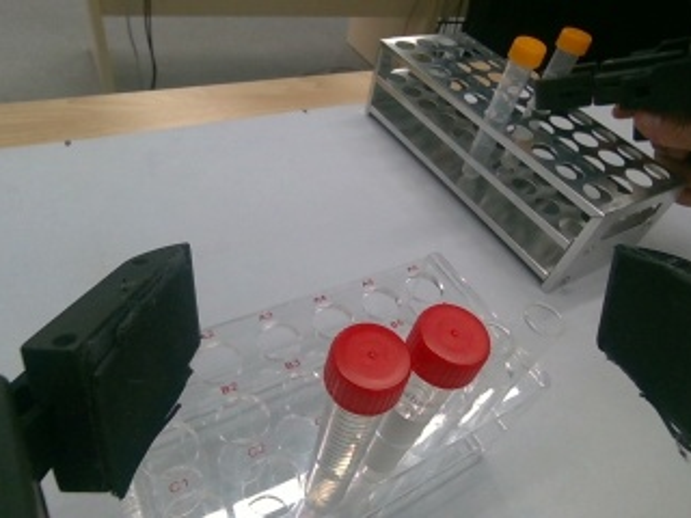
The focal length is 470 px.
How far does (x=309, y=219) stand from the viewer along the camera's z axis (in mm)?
334

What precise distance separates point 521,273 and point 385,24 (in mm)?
1903

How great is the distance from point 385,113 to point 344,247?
0.554ft

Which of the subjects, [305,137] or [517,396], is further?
[305,137]

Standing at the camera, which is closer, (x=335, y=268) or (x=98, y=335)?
(x=98, y=335)

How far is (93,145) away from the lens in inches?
13.77

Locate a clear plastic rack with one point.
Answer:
[260, 324]

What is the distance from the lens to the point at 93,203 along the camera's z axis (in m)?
0.31

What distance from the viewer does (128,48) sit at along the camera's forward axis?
1.74 m

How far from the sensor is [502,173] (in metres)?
0.34

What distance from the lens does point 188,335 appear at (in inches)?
3.48

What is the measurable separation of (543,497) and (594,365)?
0.10 metres

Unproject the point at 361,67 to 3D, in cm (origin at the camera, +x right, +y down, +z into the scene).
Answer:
(7.5, -88.2, 215.1)

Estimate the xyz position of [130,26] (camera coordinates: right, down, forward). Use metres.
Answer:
(-0.827, -0.895, 1.791)

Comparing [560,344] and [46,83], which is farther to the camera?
[46,83]

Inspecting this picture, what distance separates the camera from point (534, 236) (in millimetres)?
322

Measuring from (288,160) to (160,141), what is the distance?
0.330ft

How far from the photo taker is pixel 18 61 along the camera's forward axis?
173.8 centimetres
